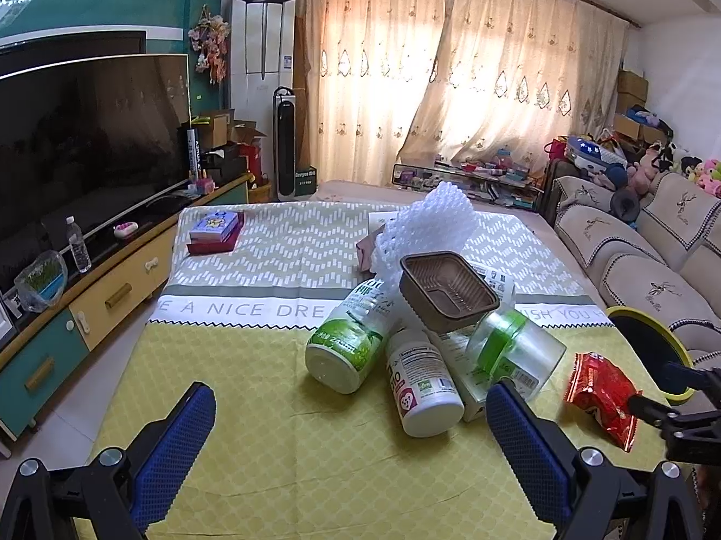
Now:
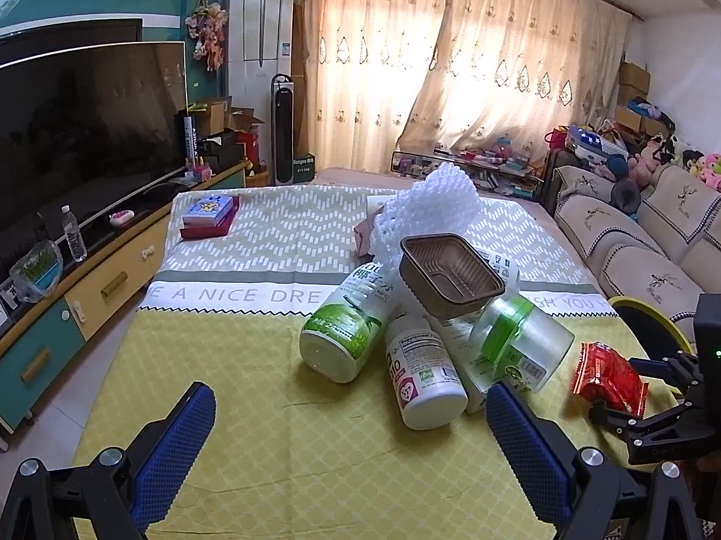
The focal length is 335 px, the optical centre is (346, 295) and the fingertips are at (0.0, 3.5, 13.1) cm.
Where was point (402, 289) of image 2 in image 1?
[402, 305]
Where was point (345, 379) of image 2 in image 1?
[348, 390]
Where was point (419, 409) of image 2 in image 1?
[417, 417]
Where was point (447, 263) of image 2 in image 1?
[445, 279]
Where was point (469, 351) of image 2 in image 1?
[465, 362]
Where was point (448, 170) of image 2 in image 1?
[445, 189]
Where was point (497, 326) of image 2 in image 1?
[492, 339]
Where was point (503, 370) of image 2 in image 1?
[498, 380]
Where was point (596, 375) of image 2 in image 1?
[588, 384]
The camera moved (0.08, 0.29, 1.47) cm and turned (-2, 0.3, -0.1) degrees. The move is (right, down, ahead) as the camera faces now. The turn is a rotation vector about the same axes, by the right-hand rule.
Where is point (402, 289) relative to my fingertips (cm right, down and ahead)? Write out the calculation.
Same point in image 1: (402, 305)
Lens distortion: small
Corrected for the turn = (402, 305) rotated by (2, -0.3, 0.1) degrees = (400, 293)
Shift in y = 293 - 289 = 4 px, too small to triangulate
Depth by eye ~ 26.0 cm
Right of the camera = (x - centre x) * depth / focal length = (402 - 346) * 26.0 / 335 = 4.3 cm
Down from the camera = (y - centre y) * depth / focal length = (289 - 295) * 26.0 / 335 = -0.5 cm
From the fingertips = (right, down, depth) - fingertips = (4.3, -0.5, 26.0) - (0.0, 3.5, 13.1) = (4.3, -4.0, 12.9) cm
Would the fingertips close on that exact spot? no
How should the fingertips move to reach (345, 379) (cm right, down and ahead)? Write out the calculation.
Same point in image 1: (348, 390)
Lens distortion: small
Corrected for the turn = (348, 390) rotated by (2, -0.3, 0.1) degrees = (346, 377)
Shift in y = 377 - 379 = -2 px, too small to triangulate
Depth by eye ~ 24.9 cm
Right of the camera ~ 0.0 cm
Down from the camera ~ 6.4 cm
From the fingertips = (right, down, depth) - fingertips = (0.0, 6.4, 24.9) - (0.0, 3.5, 13.1) = (0.0, 2.9, 11.8) cm
Would the fingertips close on that exact spot? no
